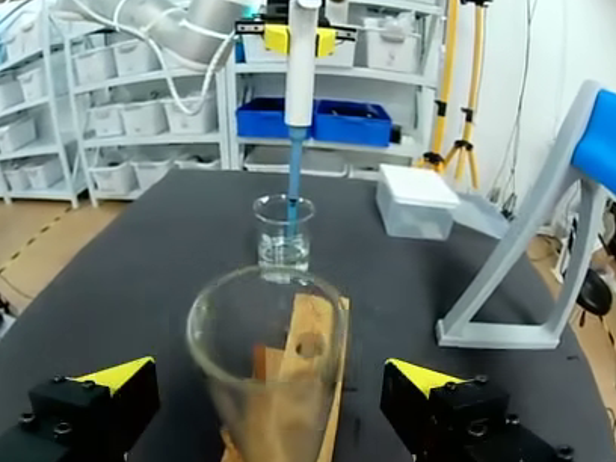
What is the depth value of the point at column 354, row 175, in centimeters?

About 197.9 centimeters.

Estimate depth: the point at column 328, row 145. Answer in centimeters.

It's about 169.5 centimeters away.

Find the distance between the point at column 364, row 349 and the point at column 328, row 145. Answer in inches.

Roughly 60.1 inches.

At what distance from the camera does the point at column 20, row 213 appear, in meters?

Depth: 1.998 meters.

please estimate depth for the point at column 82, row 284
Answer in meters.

Roughly 0.322 meters.

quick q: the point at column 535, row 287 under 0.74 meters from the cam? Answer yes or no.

yes

